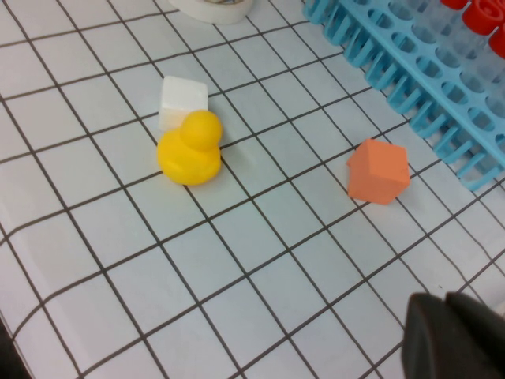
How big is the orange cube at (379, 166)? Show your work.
Real size ≈ 4.7 cm
Endpoints: (371, 201), (385, 143)
Apparent size = √((385 − 371)² + (201 − 143)²) = 60 px
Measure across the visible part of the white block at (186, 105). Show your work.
Real size ≈ 3.4 cm
Endpoints: (161, 102), (207, 108)
Apparent size = √((207 − 161)² + (108 − 102)²) = 46 px
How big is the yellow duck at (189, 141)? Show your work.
Real size ≈ 5.1 cm
Endpoints: (187, 184), (191, 112)
Apparent size = √((191 − 187)² + (184 − 112)²) = 72 px
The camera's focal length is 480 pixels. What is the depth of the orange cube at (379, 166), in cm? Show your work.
Distance = focal length × real size ÷ apparent size = 480 × 4.7 ÷ 60 = 37.6 cm
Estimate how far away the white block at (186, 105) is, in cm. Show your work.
Distance = focal length × real size ÷ apparent size = 480 × 3.4 ÷ 46 = 35.5 cm
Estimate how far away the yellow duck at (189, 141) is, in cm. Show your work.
Distance = focal length × real size ÷ apparent size = 480 × 5.1 ÷ 72 = 34.0 cm
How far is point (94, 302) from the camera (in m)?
0.288
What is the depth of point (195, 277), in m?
0.314
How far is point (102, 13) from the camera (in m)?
0.409
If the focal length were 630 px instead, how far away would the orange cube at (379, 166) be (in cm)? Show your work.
Distance = focal length × real size ÷ apparent size = 630 × 4.7 ÷ 60 = 49.4 cm
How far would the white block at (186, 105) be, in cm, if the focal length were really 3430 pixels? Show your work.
Distance = focal length × real size ÷ apparent size = 3430 × 3.4 ÷ 46 = 253.5 cm
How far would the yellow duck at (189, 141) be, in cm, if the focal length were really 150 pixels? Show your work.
Distance = focal length × real size ÷ apparent size = 150 × 5.1 ÷ 72 = 10.6 cm
